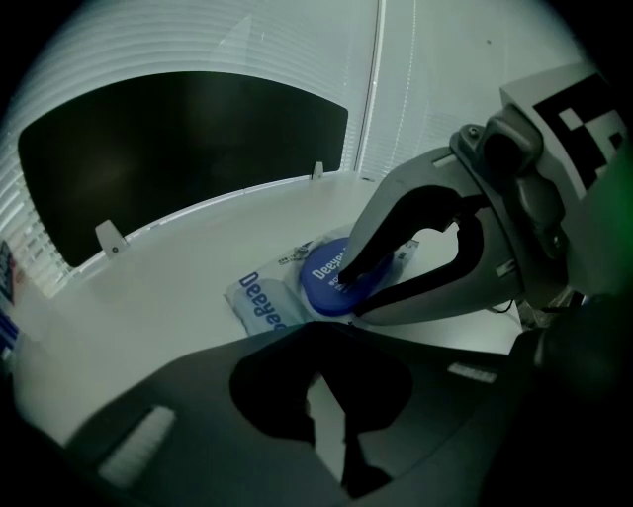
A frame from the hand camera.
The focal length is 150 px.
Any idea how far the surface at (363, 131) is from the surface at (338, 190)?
The 3D distance between the surface at (363, 131) and the surface at (338, 190) comes to 457 mm.
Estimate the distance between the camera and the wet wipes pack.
Relative to the camera, the wet wipes pack sits at a depth of 115 mm.
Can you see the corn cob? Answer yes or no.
No
